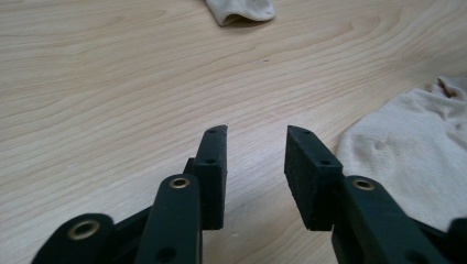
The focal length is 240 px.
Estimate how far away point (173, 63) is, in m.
0.194
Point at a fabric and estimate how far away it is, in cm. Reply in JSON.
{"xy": [224, 15], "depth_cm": 22.8}
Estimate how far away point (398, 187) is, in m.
0.142
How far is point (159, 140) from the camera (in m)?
0.147
